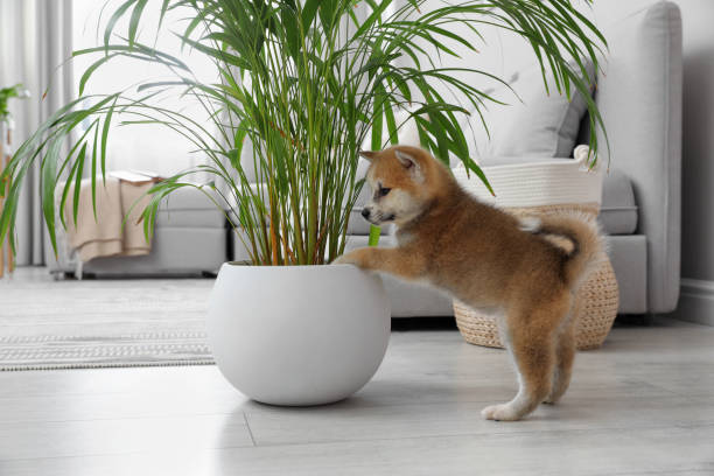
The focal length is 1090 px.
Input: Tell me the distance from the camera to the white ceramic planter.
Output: 1.82 meters
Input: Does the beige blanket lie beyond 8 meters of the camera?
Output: no
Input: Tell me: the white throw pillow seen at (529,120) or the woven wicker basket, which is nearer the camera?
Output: the woven wicker basket
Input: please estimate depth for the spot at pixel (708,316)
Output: 2.75 meters
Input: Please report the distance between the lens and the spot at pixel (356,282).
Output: 1.85 meters
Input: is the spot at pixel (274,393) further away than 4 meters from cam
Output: no
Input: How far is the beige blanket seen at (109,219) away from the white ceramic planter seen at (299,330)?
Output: 2.41 meters
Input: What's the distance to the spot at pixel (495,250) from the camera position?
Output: 1.84 meters
